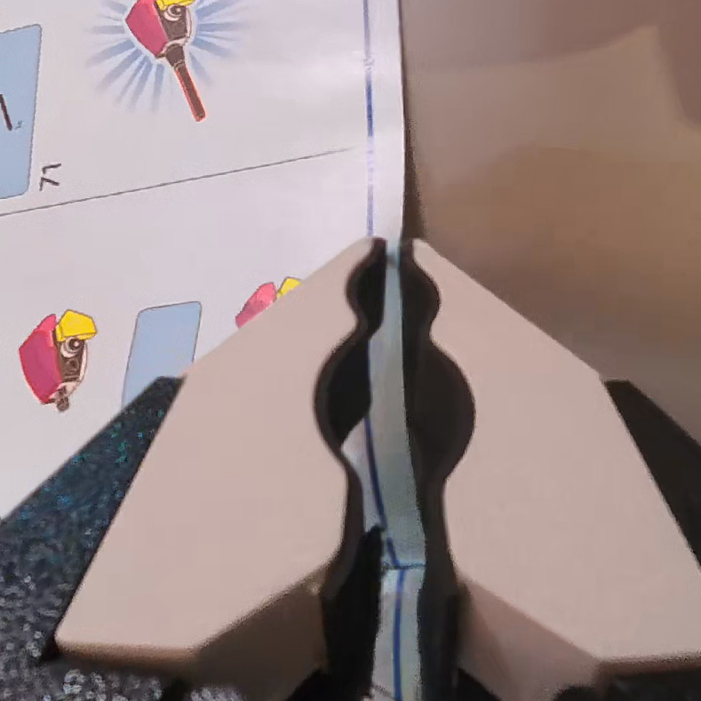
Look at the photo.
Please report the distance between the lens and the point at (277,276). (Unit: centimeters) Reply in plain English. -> From where the picture was taken, the point at (277,276) is about 16.7 centimeters away.
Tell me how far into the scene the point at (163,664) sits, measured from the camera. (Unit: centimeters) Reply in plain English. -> Seen from the camera, the point at (163,664) lies at a depth of 6.6 centimeters.
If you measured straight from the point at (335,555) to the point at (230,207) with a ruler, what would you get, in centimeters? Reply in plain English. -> Straight-line distance, the point at (335,555) to the point at (230,207): 12.0 centimeters.
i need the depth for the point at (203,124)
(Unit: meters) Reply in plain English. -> The point at (203,124) appears at a camera distance of 0.185 meters.
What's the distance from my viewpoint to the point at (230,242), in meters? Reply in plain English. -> Relative to the camera, the point at (230,242) sits at a depth of 0.173 meters.
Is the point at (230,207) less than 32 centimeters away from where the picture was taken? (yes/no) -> Yes.
